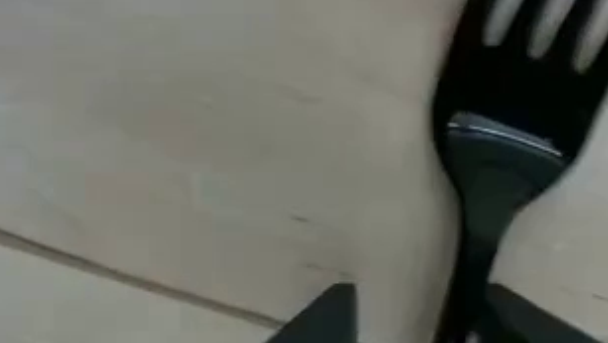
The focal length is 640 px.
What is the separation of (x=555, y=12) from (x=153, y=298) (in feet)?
0.220

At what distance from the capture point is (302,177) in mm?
90

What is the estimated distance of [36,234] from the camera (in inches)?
3.56

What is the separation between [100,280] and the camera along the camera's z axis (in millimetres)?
91

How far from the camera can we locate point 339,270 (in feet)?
0.303

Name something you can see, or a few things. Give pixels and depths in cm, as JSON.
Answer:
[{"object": "teal-handled fork", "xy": [527, 114], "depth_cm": 8.6}]

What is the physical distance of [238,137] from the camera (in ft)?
0.292

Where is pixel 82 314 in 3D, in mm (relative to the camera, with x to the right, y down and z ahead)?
(-31, 20, 92)

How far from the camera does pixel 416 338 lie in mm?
94

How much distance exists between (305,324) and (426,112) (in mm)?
33

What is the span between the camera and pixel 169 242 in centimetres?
9.3

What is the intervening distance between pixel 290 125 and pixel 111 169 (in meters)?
0.025

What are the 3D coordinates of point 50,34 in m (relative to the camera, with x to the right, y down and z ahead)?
(-0.032, -0.017, 0.088)

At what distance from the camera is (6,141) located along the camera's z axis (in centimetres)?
9.1
